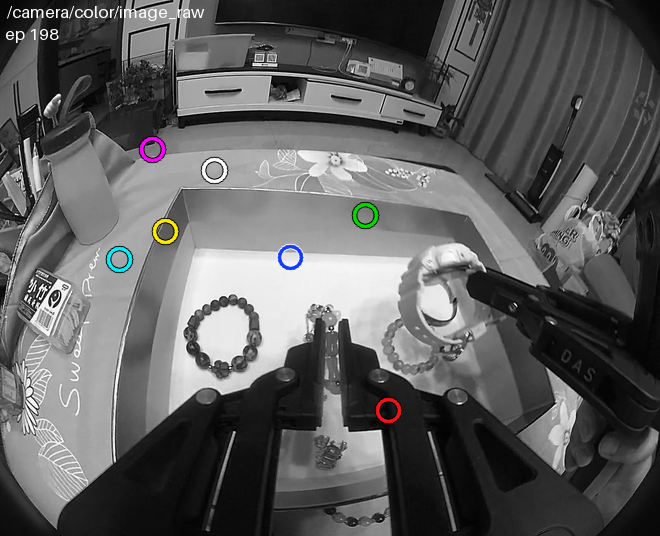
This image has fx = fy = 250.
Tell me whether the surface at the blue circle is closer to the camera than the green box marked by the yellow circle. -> No
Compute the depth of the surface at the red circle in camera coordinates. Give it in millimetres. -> 62mm
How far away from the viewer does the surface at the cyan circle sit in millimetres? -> 194mm
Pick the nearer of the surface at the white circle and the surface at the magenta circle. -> The surface at the white circle
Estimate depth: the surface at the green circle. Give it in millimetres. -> 220mm
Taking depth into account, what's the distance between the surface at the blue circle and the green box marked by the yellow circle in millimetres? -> 121mm
